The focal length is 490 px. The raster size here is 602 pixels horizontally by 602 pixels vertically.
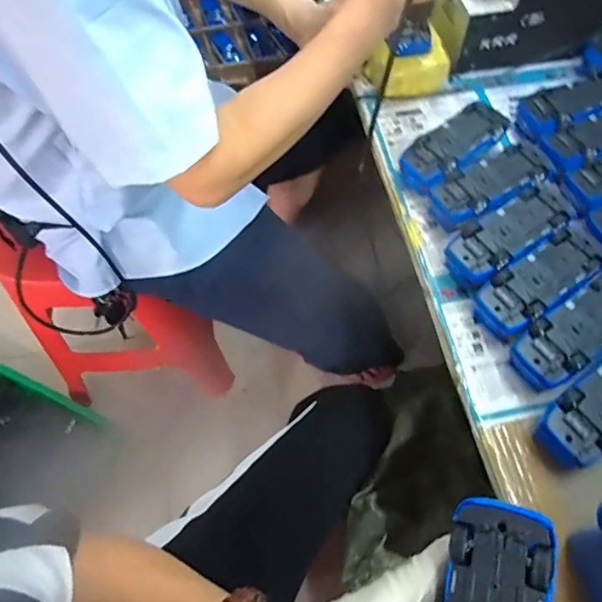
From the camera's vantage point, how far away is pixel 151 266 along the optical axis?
68.6cm

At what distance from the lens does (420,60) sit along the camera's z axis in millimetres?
560

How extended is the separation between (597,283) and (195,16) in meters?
1.279

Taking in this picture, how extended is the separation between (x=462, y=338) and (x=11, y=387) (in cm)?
108.6

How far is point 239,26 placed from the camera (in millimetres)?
1278

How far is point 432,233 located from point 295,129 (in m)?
0.174

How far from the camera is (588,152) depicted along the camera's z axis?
0.496 meters

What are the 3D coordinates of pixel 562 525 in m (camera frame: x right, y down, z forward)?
(0.201, 0.172, 0.363)

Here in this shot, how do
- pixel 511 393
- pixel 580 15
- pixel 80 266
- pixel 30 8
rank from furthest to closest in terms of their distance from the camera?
pixel 80 266 > pixel 580 15 > pixel 511 393 > pixel 30 8

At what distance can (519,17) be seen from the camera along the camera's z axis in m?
0.559

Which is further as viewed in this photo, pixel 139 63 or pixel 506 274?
pixel 506 274

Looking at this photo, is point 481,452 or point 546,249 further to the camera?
point 546,249

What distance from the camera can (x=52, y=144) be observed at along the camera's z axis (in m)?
0.530

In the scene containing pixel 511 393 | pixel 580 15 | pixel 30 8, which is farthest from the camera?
pixel 580 15

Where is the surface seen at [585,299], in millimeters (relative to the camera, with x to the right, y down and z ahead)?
(250, -2, 414)

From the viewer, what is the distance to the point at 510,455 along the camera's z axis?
394 mm

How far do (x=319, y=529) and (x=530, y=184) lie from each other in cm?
50.0

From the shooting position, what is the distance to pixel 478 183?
1.584 ft

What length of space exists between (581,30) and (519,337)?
1.418 feet

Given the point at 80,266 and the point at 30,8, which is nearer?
the point at 30,8

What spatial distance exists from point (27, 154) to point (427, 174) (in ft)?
1.366

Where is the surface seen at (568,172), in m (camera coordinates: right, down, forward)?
(0.276, -0.133, 0.488)

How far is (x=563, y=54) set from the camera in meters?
0.601
